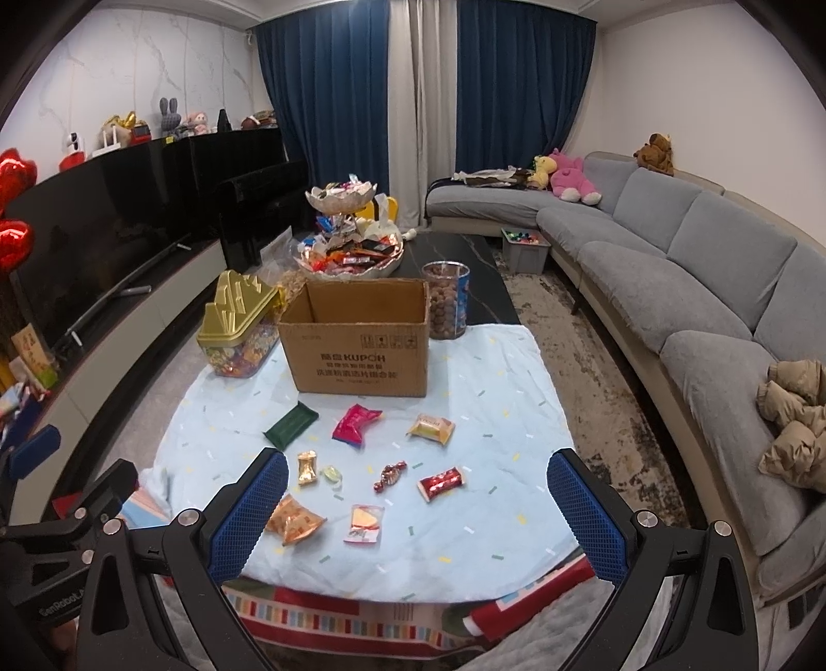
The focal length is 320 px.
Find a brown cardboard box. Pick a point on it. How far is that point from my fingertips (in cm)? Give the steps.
Where the fingertips would meet: at (420, 443), depth ≈ 12.9 cm
Brown cardboard box: at (356, 336), depth ≈ 45.8 cm
Ahead = object depth - fingertip depth = 45.8 - 12.9 = 32.9 cm
Right of the fingertips ≈ -8.9 cm
Down from the fingertips ≈ -6.4 cm
Distance = √(ahead² + right² + down²) = √(32.9² + (-8.9)² + (-6.4)²) = 34.7 cm
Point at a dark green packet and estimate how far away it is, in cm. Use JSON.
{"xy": [299, 418], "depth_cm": 48.7}
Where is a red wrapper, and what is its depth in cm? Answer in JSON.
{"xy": [440, 483], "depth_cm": 39.0}
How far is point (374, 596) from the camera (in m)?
0.283
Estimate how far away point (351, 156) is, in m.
2.301
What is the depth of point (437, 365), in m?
0.600
